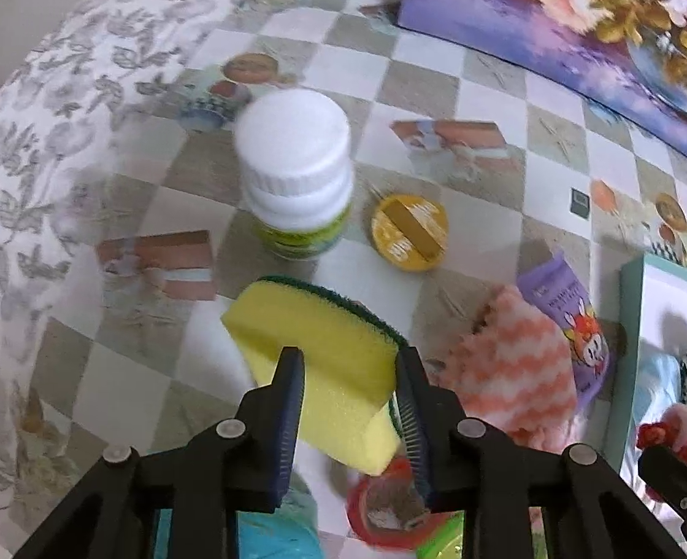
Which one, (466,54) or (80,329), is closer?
(80,329)

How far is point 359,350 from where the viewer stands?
0.124 meters

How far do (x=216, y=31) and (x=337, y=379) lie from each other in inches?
14.17

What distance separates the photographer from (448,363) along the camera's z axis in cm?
22.3

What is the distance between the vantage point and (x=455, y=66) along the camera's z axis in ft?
0.984

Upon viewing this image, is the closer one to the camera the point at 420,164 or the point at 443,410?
the point at 443,410

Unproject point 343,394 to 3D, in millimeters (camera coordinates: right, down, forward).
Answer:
(0, 39, 125)

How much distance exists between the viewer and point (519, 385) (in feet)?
0.549

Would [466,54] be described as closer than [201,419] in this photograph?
No

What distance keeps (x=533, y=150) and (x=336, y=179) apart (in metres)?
0.206

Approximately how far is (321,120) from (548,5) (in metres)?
0.286

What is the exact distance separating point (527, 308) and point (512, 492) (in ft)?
0.426

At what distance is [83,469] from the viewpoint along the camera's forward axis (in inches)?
7.49

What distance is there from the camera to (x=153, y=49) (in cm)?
29.9

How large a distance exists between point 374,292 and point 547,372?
0.379 feet

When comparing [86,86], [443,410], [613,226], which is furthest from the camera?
[86,86]

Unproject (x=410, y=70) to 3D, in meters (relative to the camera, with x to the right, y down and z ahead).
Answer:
(0.060, -0.184, 0.294)

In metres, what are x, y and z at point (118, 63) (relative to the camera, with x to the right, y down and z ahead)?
(-0.236, -0.222, 0.294)

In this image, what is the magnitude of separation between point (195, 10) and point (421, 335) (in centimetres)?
40.8

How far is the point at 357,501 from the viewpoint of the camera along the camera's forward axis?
18.7 centimetres

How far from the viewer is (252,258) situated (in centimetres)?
24.0

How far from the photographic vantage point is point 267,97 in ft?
0.508

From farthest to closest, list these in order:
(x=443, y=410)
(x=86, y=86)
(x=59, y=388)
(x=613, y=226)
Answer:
(x=86, y=86)
(x=613, y=226)
(x=59, y=388)
(x=443, y=410)
